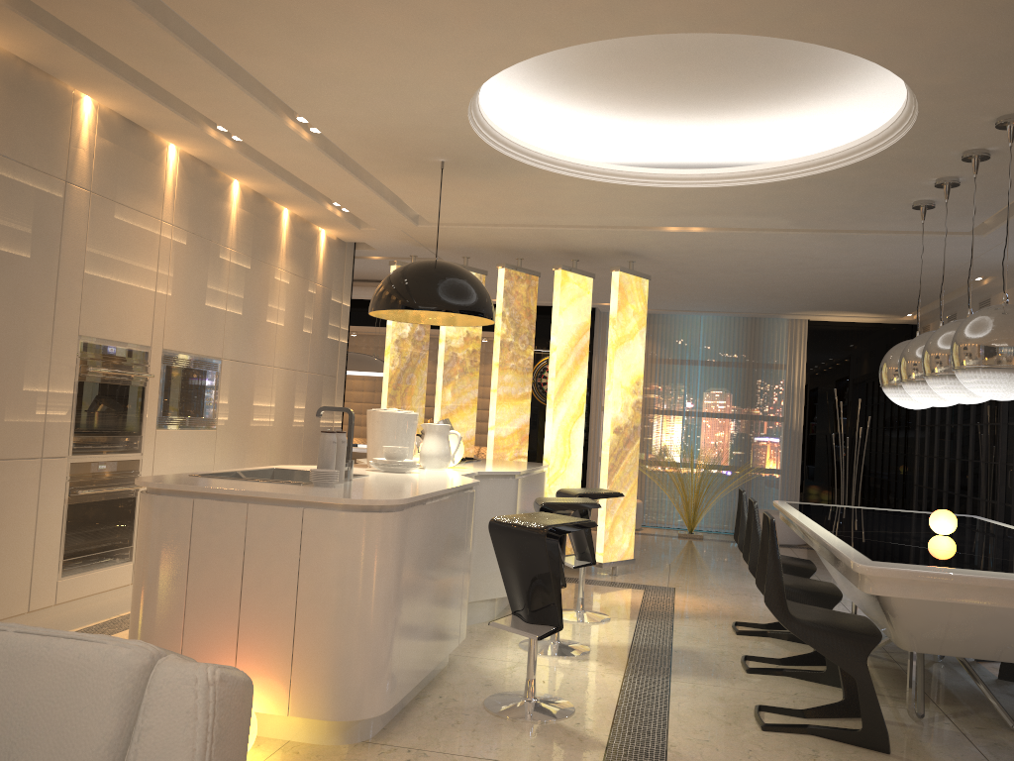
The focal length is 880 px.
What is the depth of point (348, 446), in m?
3.685
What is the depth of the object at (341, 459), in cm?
359.5
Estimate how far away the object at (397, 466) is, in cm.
454.0
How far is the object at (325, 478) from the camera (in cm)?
339.8
